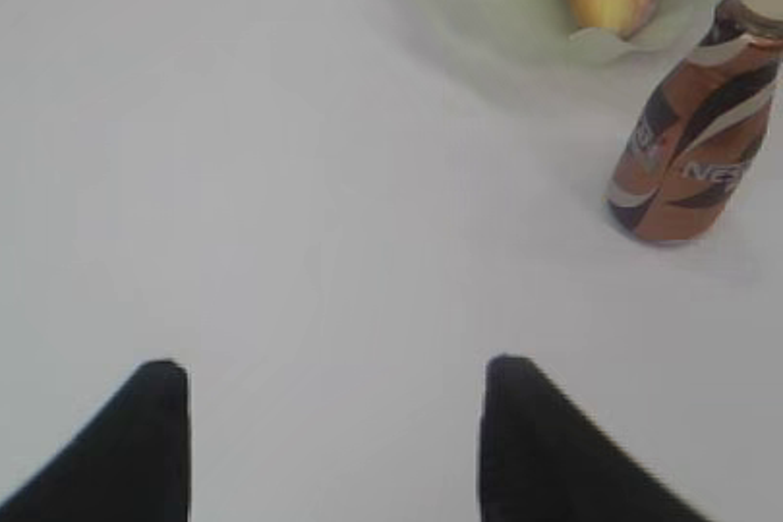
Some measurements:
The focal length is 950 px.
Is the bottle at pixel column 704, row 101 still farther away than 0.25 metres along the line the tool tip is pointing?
Yes
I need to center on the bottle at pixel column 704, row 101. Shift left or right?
Right
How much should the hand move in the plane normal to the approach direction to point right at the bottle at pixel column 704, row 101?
Right by 0.174 metres / down by 0.054 metres
